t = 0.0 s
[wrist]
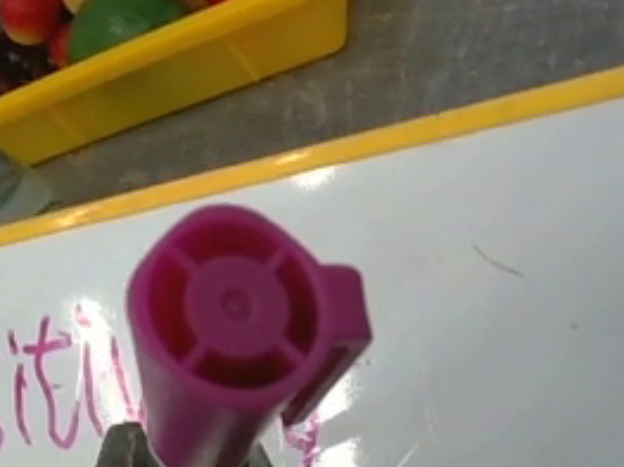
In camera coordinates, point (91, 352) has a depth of 0.25 m.
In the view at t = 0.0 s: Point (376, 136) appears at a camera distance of 0.21 m.
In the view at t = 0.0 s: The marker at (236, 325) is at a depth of 0.06 m.
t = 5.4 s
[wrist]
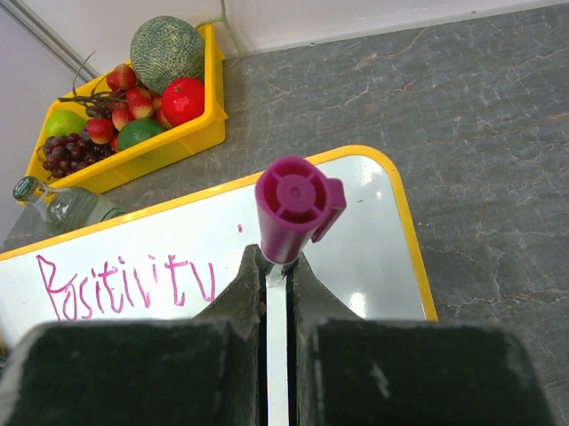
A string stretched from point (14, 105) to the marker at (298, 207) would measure 0.86 m.
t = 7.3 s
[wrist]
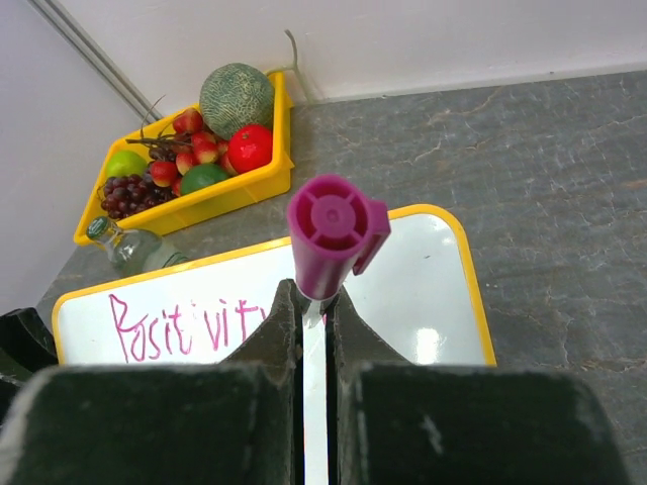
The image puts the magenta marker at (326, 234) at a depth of 0.06 m.
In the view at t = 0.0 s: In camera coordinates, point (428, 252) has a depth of 0.21 m.
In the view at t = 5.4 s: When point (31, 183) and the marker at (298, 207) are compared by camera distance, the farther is point (31, 183).
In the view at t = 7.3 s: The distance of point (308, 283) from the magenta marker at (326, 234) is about 0.03 m.
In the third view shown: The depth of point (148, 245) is 0.43 m.
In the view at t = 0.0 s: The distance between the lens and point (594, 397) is 0.19 m.
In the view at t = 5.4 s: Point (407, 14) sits 0.48 m from the camera.
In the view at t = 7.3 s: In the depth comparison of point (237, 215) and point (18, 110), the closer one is point (237, 215).
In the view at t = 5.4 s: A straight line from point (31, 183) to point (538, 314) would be 0.47 m long.
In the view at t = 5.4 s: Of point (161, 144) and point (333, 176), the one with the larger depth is point (161, 144).
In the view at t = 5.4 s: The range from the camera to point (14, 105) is 0.69 m.
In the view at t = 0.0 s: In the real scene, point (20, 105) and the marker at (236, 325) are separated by 0.51 m, point to point.
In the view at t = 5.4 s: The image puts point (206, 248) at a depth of 0.22 m.
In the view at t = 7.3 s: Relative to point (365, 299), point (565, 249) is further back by 0.12 m.
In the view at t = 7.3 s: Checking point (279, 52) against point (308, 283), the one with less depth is point (308, 283).
